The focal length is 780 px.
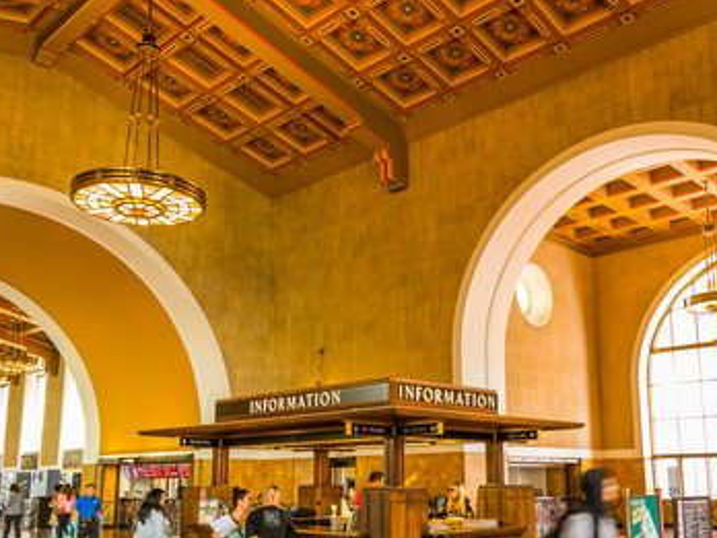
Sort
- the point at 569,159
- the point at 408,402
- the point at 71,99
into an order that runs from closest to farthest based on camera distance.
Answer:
the point at 408,402 → the point at 569,159 → the point at 71,99

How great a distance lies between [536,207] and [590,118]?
169cm

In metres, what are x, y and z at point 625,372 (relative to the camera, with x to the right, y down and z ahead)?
(6.31, 2.44, 17.76)

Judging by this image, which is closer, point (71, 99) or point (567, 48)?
point (567, 48)

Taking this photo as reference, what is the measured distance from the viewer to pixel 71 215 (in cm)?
1381

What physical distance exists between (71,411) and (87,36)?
46.4 feet

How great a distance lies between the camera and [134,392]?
16813 millimetres

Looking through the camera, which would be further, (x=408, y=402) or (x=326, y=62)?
(x=326, y=62)

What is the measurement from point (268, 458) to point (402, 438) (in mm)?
8603

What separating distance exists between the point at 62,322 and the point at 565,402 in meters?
11.1

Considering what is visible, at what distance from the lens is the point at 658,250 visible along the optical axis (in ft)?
58.6

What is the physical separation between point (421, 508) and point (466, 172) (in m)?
7.96

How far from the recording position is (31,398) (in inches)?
1052

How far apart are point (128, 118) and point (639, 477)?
1313 cm

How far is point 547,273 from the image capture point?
17.5 m

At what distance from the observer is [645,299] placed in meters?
17.8

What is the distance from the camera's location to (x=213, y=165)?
52.0ft

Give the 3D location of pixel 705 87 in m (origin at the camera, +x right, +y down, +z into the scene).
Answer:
(4.66, -2.42, 10.21)

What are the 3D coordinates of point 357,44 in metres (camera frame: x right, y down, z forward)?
(0.02, -3.51, 12.45)

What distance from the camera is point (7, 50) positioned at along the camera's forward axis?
13290 millimetres

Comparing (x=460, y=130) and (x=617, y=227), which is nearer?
(x=460, y=130)

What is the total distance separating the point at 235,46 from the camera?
42.5 ft

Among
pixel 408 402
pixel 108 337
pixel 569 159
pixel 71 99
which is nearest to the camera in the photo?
pixel 408 402
